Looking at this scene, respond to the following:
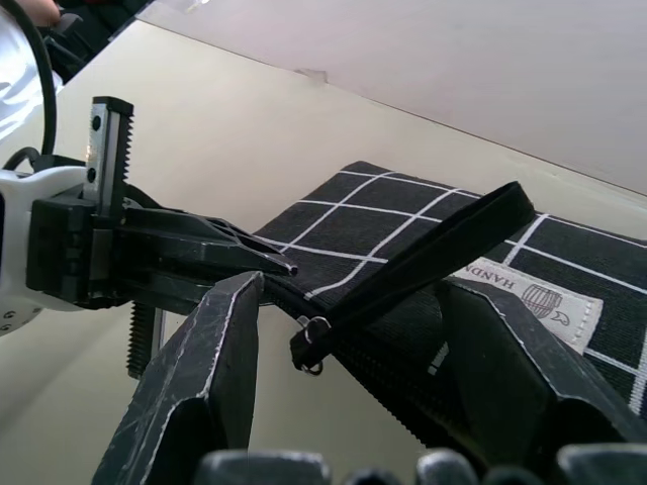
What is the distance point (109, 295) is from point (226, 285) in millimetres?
84

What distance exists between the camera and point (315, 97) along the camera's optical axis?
295 mm

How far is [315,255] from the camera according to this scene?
0.173m

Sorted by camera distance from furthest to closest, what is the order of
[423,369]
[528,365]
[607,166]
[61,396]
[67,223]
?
[61,396] → [607,166] → [67,223] → [423,369] → [528,365]

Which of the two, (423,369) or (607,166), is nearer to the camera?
(423,369)

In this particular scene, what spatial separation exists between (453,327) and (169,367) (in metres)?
0.068

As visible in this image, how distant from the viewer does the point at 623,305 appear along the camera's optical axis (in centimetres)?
12.1

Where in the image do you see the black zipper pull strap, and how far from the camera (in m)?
[429,259], 0.091 m

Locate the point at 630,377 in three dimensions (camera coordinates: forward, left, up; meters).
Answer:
(0.105, -0.082, -0.036)

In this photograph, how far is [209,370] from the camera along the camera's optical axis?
61mm

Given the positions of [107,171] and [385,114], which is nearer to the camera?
[107,171]

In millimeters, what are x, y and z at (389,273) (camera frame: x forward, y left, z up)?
(97, -17, -8)

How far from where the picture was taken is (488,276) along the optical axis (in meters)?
0.135

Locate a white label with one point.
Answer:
(527, 295)

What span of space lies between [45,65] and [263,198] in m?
0.134

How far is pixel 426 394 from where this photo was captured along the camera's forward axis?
0.321ft

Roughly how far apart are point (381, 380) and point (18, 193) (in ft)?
0.434

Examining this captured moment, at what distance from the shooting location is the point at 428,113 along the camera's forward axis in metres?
0.243

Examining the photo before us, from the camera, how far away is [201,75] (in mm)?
383
